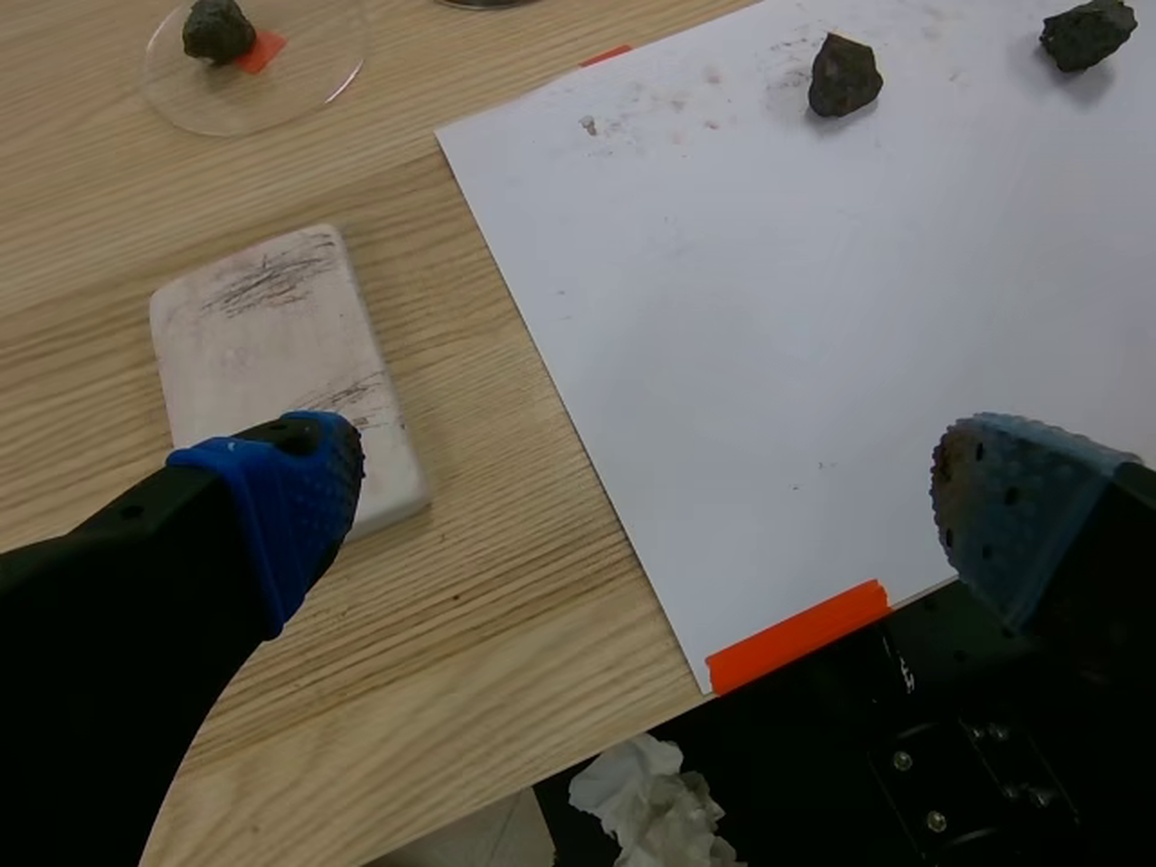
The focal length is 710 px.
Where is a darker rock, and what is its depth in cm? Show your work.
Pixel: (844, 76)
Opposite edges: (813, 73), (883, 84)
Size in pixels = sqrt((883 - 813)^2 + (84 - 73)^2) = 71 px
Real size ≈ 2.5 cm
Depth = focal length * real size / size in pixels = 710 * 2.5 / 71 = 25.0 cm
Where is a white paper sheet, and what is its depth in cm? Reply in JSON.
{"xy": [768, 293], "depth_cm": 22.1}
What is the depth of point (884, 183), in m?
0.23
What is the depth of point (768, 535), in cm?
19.2
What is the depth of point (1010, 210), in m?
0.23
